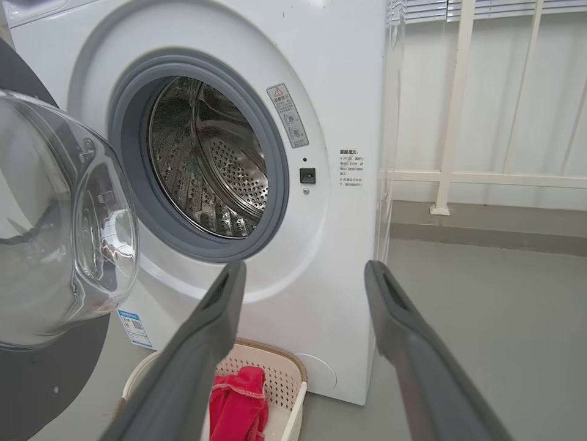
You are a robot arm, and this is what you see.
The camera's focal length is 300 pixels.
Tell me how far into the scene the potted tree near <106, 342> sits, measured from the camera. I can't spot any potted tree.
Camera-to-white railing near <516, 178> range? Approximately 114.8 cm
